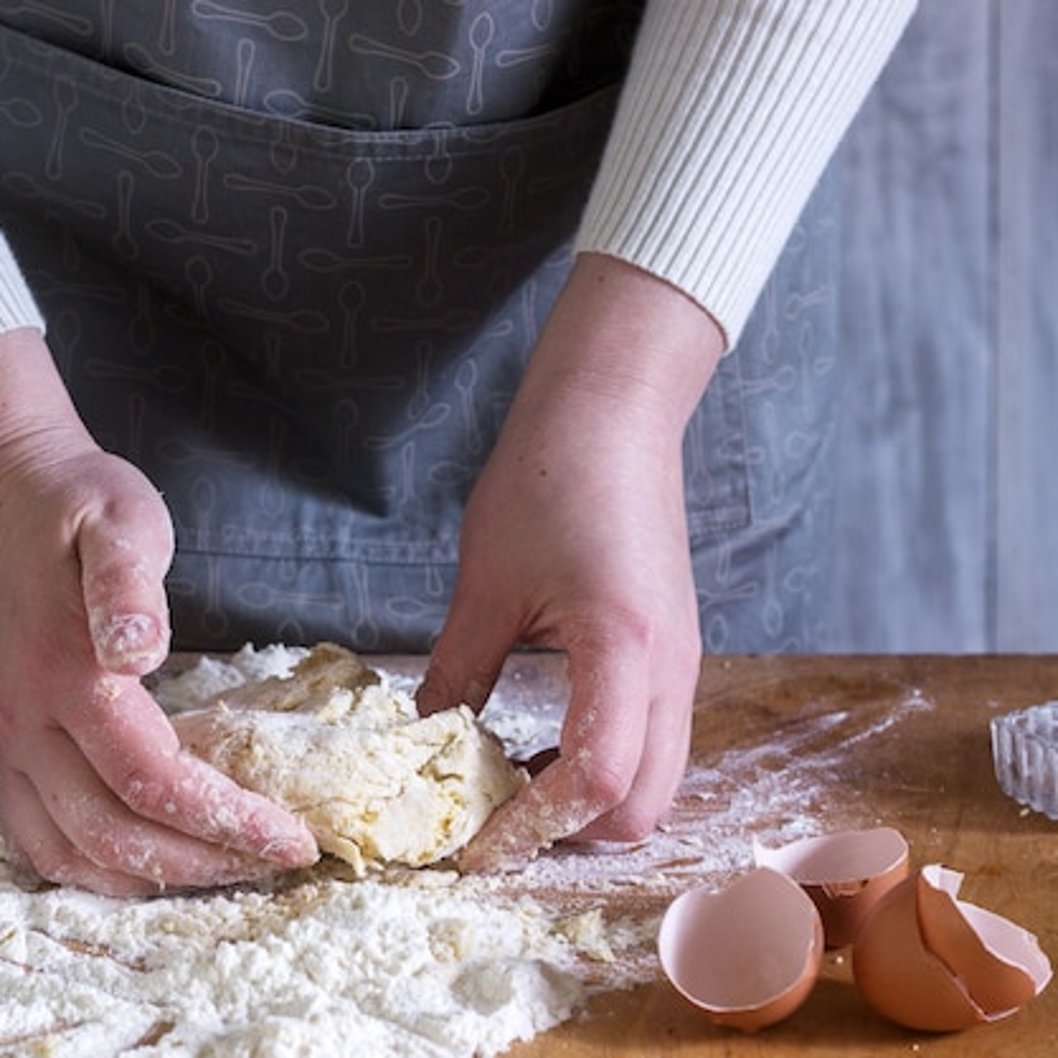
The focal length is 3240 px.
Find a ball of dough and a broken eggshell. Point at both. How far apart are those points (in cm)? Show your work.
Ball of dough: pixel (356, 759), depth ~ 110.1 cm
Broken eggshell: pixel (945, 957), depth ~ 100.1 cm
Offset in the image plane ~ 19.0 cm
Depth offset = 110.1 - 100.1 = 10.0 cm
Distance = sqrt(offset in the image plane**2 + depth offset**2) = sqrt(19.0**2 + 10.0**2) = 21.5 cm
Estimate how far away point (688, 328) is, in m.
1.21
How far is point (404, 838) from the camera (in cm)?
110.2
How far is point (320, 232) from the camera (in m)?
1.29
